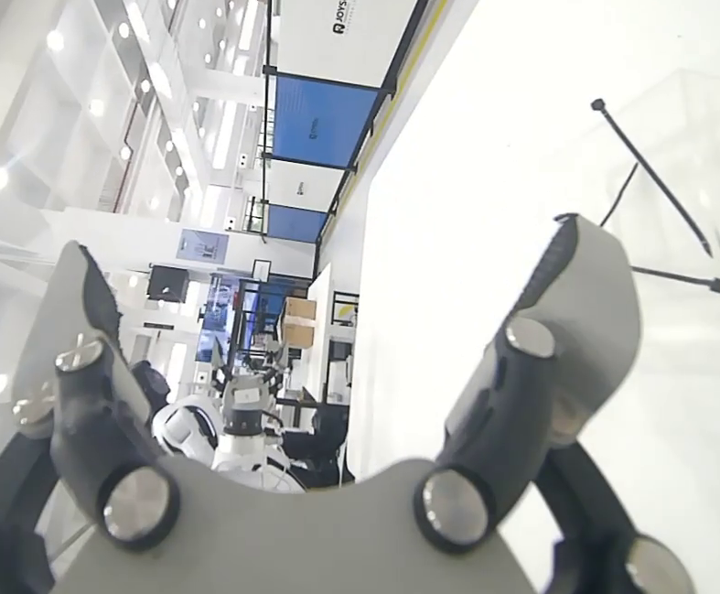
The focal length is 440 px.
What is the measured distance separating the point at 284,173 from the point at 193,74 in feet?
8.403

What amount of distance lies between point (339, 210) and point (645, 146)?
4967 millimetres

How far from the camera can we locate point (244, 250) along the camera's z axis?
5.790m

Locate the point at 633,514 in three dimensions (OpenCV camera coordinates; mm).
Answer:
(129, 100, 239)

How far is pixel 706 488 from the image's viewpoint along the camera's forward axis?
0.672 feet

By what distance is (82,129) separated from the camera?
508.6 centimetres

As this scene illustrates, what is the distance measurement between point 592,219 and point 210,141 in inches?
249.33

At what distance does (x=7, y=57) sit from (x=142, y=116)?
2063 millimetres

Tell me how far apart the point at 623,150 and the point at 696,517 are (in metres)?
0.181

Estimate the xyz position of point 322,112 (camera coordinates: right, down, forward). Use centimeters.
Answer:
(-31.4, -165.8, 341.8)

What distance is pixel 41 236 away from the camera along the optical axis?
4.985 meters

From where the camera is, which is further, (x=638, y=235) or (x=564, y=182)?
(x=564, y=182)

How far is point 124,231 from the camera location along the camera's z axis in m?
5.369

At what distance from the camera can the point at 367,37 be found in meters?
2.614

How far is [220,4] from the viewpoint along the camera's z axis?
16.778 ft

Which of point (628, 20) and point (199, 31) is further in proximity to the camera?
point (199, 31)

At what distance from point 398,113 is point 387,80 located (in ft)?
1.025

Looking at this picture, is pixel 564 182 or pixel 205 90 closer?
pixel 564 182

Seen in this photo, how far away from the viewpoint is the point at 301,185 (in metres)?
4.728

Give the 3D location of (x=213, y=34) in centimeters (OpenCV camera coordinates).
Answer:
(-211.7, -387.9, 525.5)

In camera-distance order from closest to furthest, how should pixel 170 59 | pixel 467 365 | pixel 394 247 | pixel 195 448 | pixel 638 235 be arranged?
pixel 638 235 → pixel 467 365 → pixel 394 247 → pixel 195 448 → pixel 170 59

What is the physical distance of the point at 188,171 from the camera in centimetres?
574.0

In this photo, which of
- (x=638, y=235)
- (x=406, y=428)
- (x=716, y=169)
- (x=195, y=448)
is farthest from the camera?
(x=195, y=448)
